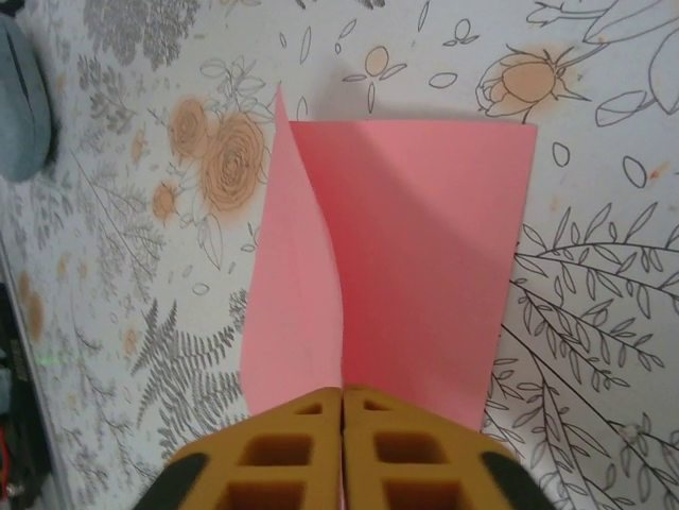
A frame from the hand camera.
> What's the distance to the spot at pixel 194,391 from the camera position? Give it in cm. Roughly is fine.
19 centimeters
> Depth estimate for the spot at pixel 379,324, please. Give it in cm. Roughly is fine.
12 centimeters
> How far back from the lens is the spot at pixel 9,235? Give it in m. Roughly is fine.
0.39 meters
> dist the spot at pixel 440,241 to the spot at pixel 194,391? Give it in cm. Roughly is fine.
14 centimeters
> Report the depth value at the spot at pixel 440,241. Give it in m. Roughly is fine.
0.11 meters
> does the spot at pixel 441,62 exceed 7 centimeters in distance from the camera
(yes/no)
yes
